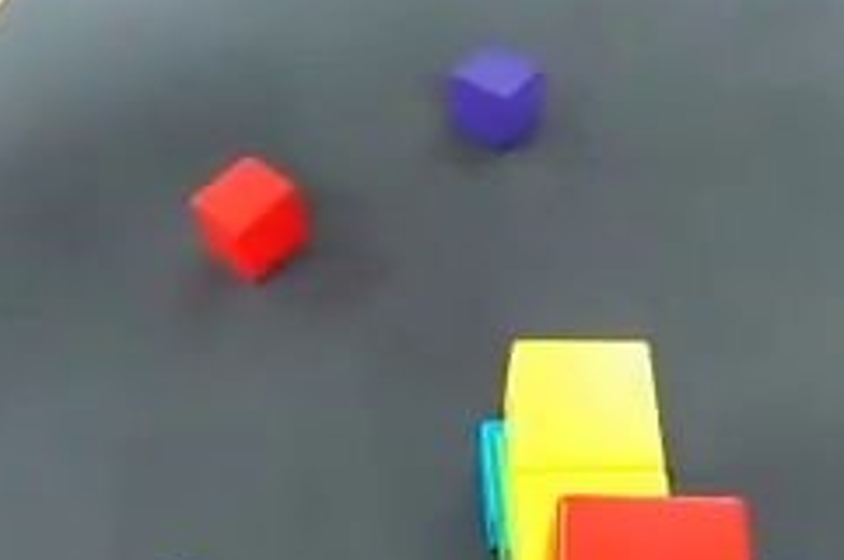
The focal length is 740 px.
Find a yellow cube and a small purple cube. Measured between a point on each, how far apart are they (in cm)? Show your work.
Yellow cube: pixel (583, 397), depth ≈ 14.8 cm
Small purple cube: pixel (495, 92), depth ≈ 30.2 cm
Difference across the image ≈ 11.6 cm
Depth difference = 30.2 − 14.8 = 15.4 cm
Distance = √(difference across the image² + depth difference²) = √(11.6² + 15.4²) = 19.3 cm
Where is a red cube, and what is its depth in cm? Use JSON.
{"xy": [246, 211], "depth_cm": 25.9}
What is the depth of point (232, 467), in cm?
23.1
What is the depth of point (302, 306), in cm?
26.8
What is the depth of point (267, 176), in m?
0.27
